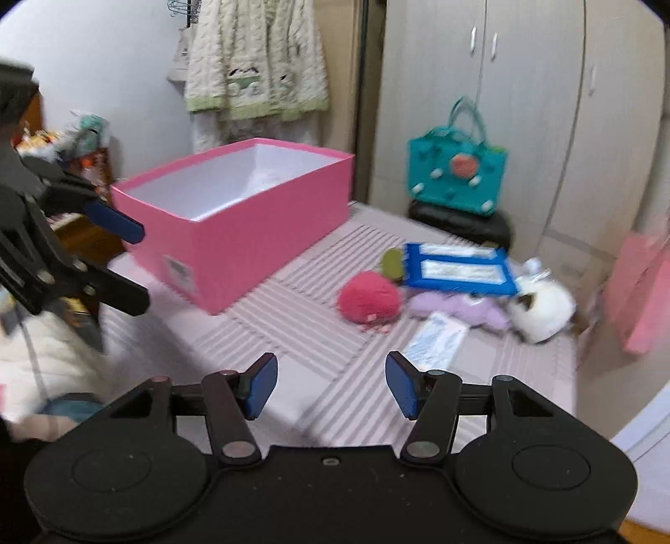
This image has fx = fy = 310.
Q: Estimate the plush toy at (x=368, y=301)'s real width, not how big it looks in the image.
A) 30 millimetres
B) 61 millimetres
C) 125 millimetres
A: B
Q: How much distance separates the camera from the pink box at (x=224, y=216)?
A) 1060 millimetres
B) 533 millimetres
C) 135 millimetres
D) 268 millimetres
A: D
Q: How far is the plush toy at (x=368, y=301) from me, looking through this camera?
A) 301 millimetres
B) 200 millimetres
A: A
